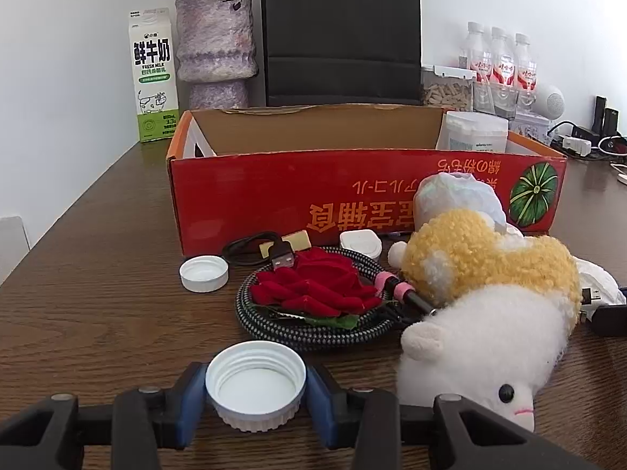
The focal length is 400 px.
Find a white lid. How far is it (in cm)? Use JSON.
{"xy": [202, 274], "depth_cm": 24.5}
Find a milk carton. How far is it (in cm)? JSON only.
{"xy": [151, 38], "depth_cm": 55.3}
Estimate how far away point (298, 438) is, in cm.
14.8
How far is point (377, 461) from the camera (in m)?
0.07
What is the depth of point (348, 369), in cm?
18.0
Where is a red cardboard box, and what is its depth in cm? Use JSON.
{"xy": [321, 170], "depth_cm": 24.6}
